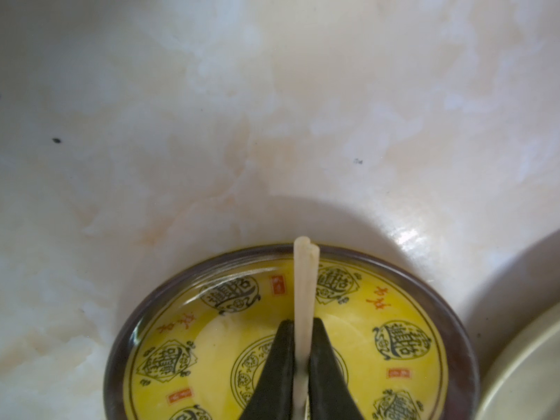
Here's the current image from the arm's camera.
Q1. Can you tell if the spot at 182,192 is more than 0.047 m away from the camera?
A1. Yes.

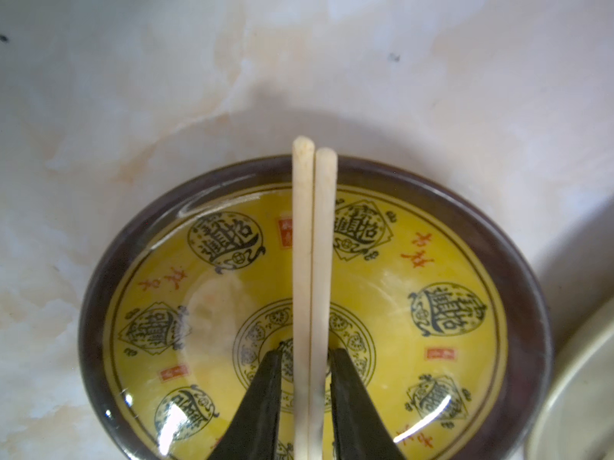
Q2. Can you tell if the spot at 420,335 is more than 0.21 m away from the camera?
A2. No.

